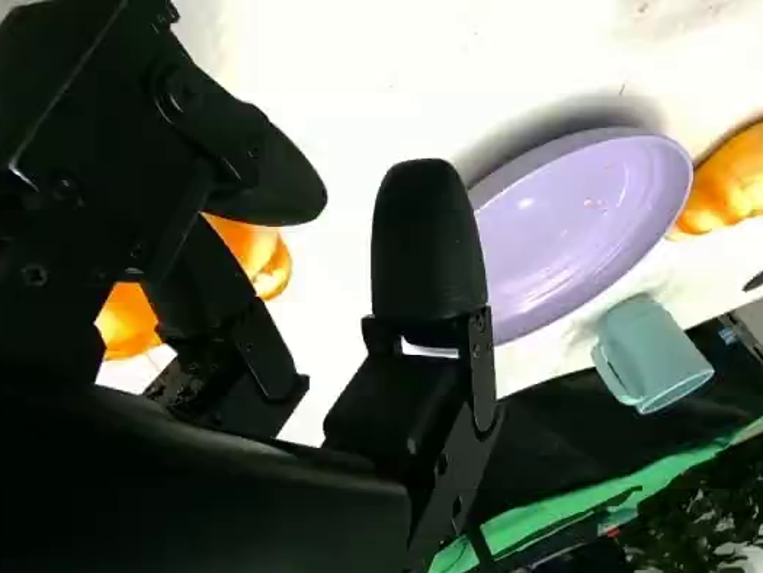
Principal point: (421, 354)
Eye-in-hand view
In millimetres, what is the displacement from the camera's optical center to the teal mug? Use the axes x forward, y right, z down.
517, 204, 2

